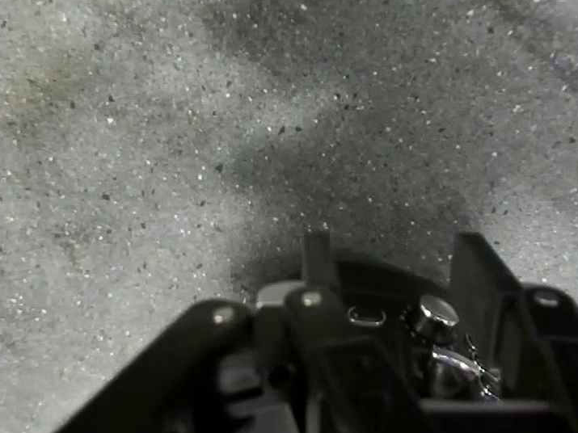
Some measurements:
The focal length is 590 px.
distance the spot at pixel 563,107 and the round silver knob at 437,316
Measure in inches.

5.4 in

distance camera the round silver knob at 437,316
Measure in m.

0.315 m

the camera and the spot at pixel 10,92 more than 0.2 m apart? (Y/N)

Y

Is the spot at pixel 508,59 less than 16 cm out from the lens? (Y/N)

N

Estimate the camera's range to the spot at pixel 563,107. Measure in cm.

33.4 cm

